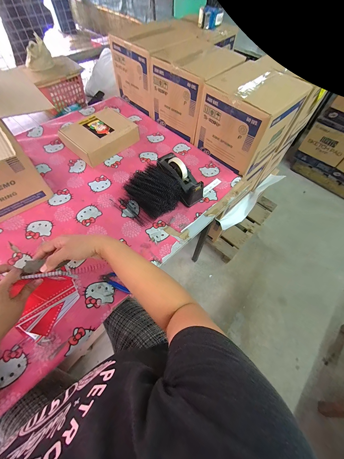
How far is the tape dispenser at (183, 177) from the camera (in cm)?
70.6
